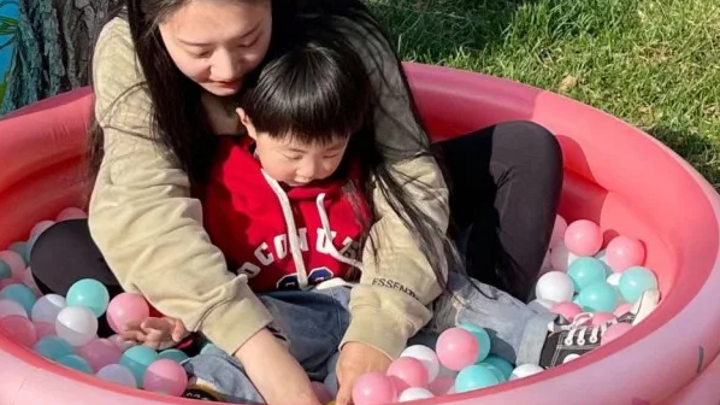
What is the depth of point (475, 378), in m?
2.447
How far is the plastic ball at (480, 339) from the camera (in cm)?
265.8
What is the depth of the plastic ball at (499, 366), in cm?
266.8
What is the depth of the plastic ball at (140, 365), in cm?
261.5
